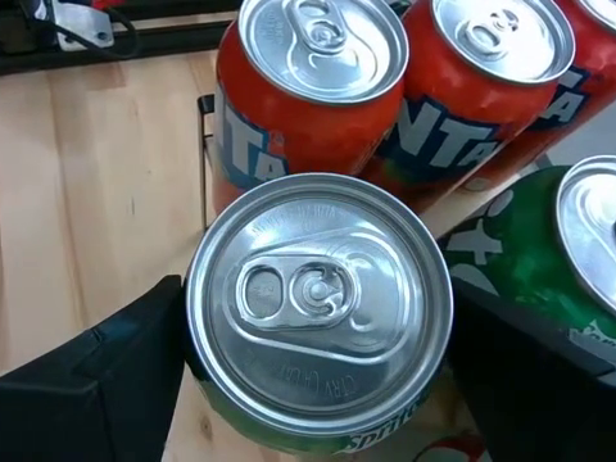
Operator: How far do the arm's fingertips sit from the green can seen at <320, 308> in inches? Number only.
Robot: 0.8
